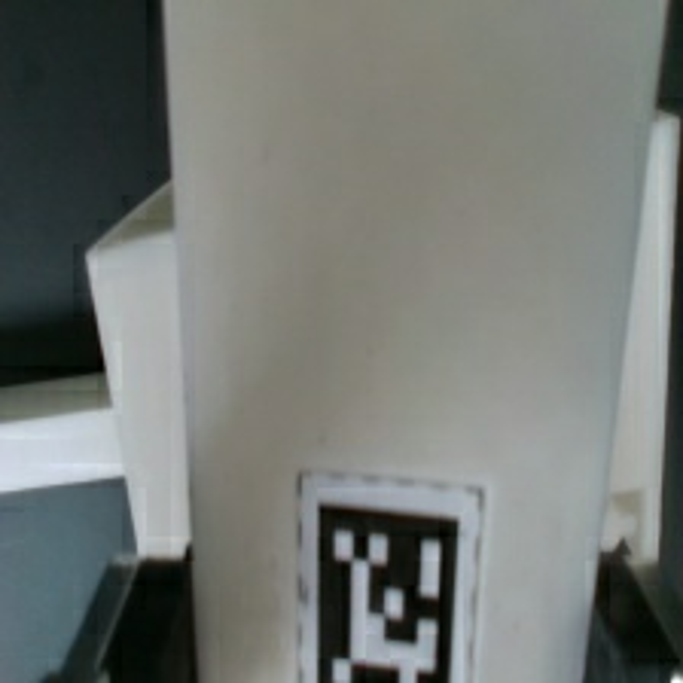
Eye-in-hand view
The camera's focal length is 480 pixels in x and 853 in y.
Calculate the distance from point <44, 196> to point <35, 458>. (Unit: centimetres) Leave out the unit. 7.3
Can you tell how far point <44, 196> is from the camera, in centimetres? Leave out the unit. 23.5
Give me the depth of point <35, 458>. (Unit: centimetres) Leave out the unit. 23.8
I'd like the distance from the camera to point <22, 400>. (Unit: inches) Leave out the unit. 9.6
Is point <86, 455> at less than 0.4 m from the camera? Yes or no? Yes
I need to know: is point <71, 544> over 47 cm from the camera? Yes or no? No
